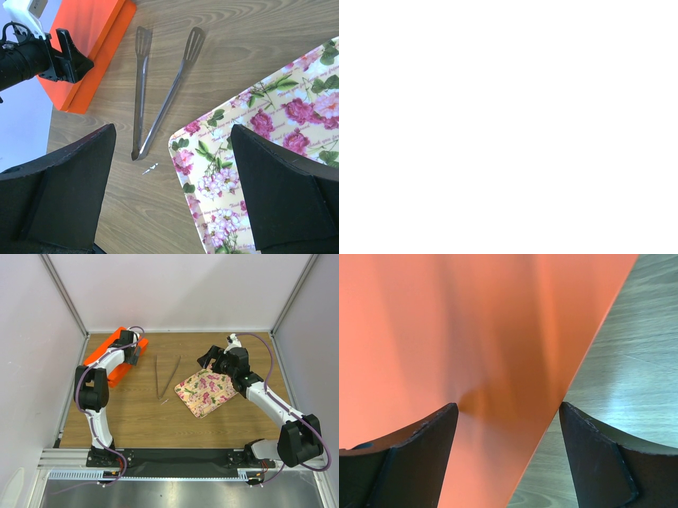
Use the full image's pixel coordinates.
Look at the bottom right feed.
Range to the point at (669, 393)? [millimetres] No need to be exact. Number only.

169

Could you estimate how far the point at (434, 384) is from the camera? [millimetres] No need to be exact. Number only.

160

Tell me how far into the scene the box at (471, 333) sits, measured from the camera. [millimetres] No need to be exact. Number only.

142

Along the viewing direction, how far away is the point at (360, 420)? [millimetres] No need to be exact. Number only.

188

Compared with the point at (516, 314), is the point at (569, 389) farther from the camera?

Yep

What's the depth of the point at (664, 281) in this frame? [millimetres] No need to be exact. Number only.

153

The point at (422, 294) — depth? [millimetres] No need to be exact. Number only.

147

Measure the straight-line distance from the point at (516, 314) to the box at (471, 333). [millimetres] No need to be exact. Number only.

34

